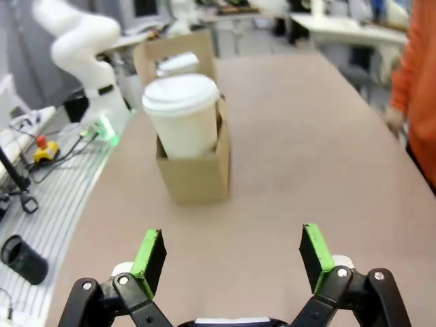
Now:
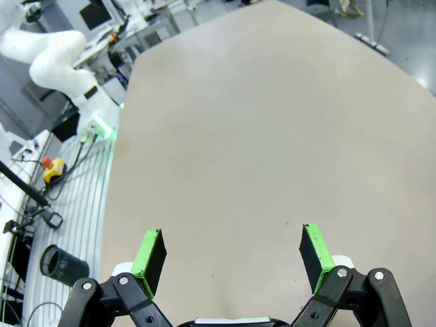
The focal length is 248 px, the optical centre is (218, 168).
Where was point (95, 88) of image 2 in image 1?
[111, 86]
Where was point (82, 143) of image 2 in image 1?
[81, 136]
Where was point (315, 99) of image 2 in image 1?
[328, 194]
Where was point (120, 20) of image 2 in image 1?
[167, 19]
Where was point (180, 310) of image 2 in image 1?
out of view
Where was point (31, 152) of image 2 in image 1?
[31, 124]
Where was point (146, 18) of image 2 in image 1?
[192, 27]
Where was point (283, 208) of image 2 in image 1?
[251, 313]
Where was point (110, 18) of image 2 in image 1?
[157, 13]
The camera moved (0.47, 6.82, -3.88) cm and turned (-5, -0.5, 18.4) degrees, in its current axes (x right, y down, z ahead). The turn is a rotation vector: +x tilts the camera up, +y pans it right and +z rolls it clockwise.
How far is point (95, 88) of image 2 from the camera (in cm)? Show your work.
Match in image 1: (111, 86)
Lens distortion: too large to triangulate
Depth ≈ 75.0 cm
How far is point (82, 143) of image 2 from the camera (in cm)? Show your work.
Match in image 1: (81, 136)
Lens distortion: too large to triangulate
Depth ≈ 78.8 cm
